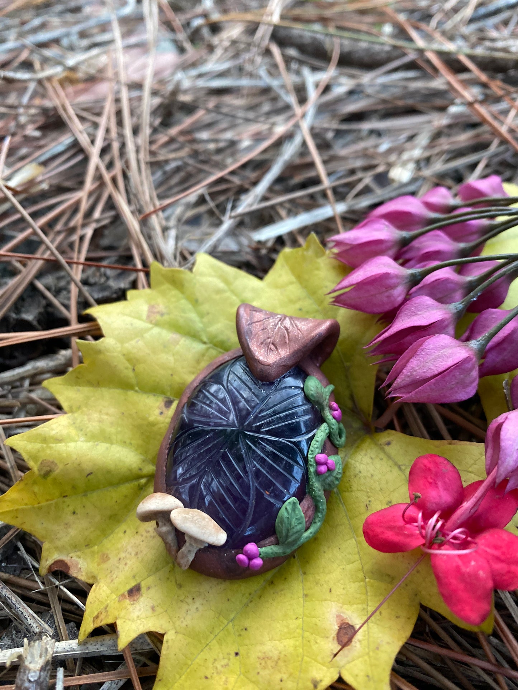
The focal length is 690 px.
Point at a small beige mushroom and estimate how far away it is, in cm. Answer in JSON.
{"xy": [161, 517], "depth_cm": 11.3}
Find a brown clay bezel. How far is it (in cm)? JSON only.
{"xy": [222, 555], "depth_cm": 11.2}
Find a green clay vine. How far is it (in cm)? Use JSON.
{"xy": [315, 481], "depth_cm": 11.6}
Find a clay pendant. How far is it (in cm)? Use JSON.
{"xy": [251, 451], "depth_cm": 11.6}
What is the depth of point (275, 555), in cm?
11.2
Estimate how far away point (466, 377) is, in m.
0.11
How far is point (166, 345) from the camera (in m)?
0.14
